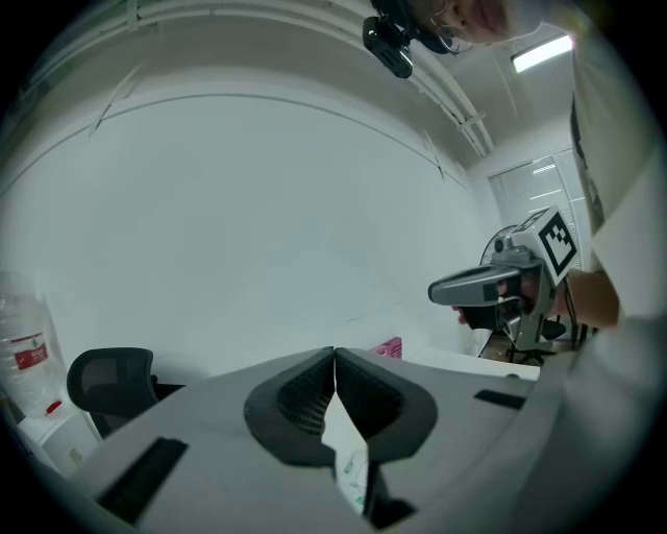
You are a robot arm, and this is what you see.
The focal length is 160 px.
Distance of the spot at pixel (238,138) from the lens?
45.8 centimetres
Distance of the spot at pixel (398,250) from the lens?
76.0 centimetres
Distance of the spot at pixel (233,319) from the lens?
42.1 centimetres
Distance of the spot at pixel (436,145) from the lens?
132.1 centimetres
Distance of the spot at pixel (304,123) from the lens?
59.6 centimetres
